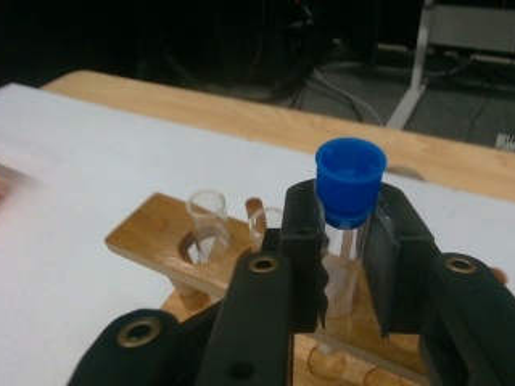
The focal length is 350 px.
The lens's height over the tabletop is 20.5 centimetres.
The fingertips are 12.3 centimetres off the tabletop.
